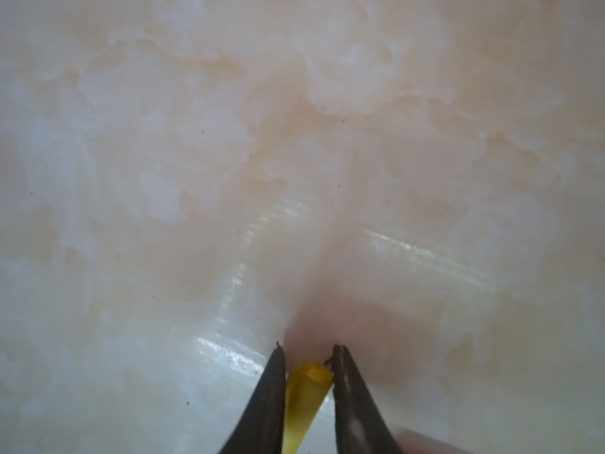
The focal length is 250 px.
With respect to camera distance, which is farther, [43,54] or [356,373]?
[43,54]

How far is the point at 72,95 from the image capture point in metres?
0.099

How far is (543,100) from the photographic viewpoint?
7.9 centimetres

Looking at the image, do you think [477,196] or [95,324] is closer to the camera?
[477,196]

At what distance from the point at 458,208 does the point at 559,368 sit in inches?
2.52

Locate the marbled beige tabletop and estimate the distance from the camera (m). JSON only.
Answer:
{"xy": [138, 157], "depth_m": 0.099}

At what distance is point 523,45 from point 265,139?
3.55 inches

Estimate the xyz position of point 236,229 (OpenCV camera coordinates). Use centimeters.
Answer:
(-2.5, 0.1, 9.8)

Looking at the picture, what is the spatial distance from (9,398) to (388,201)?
18.4 cm

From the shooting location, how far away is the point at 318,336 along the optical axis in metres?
0.099

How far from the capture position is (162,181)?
0.099m

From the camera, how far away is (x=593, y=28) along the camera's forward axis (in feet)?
0.246

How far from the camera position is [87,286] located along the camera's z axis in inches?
4.28

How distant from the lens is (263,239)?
0.097m

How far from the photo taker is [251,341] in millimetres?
103

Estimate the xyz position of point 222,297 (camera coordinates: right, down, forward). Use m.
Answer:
(-0.031, 0.026, 0.102)

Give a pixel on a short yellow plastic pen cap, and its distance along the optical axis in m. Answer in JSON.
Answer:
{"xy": [305, 396], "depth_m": 0.092}

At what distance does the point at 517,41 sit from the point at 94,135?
155 millimetres
